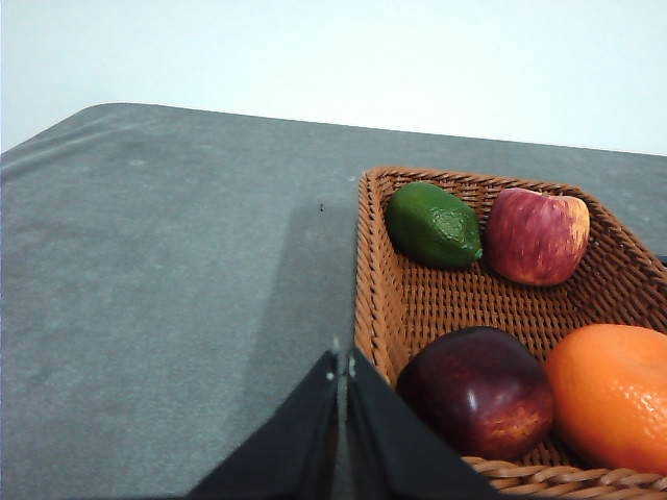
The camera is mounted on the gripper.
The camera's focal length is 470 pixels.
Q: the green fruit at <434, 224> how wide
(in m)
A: approximately 0.059 m
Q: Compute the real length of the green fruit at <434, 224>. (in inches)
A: approximately 3.3 in
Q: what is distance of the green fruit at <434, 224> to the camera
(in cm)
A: approximately 35.0 cm
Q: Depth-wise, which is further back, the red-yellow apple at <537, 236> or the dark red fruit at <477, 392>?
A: the red-yellow apple
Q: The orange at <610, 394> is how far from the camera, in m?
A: approximately 0.206 m
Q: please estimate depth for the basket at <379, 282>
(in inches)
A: approximately 10.1 in
